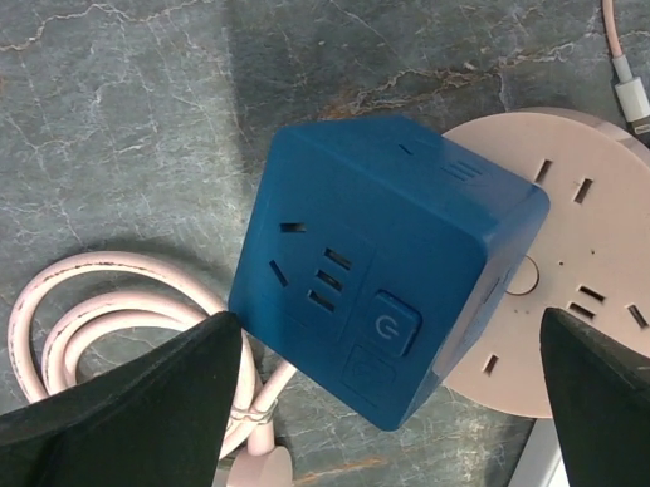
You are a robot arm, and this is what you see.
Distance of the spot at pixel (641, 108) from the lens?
18.3 cm

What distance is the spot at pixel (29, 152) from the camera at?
20.6 cm

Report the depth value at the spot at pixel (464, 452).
26.2 cm

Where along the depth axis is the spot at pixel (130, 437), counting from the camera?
8.9 cm

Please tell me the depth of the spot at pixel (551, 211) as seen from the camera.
15.7 cm

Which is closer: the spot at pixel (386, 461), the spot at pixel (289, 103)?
the spot at pixel (289, 103)

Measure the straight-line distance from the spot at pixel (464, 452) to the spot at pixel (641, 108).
17.8 cm

